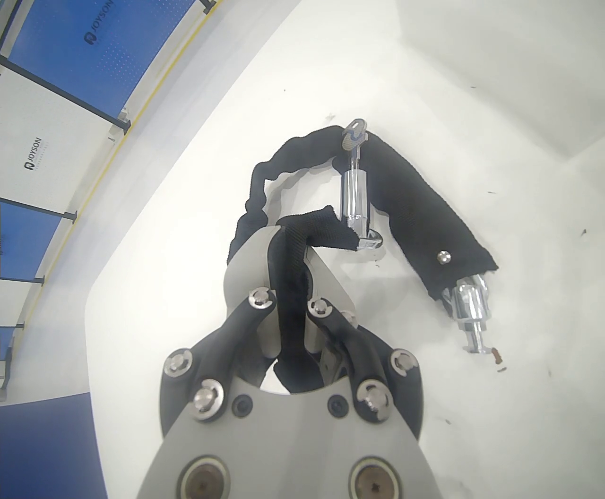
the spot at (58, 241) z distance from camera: 2999 mm
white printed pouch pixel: can't see any white printed pouch
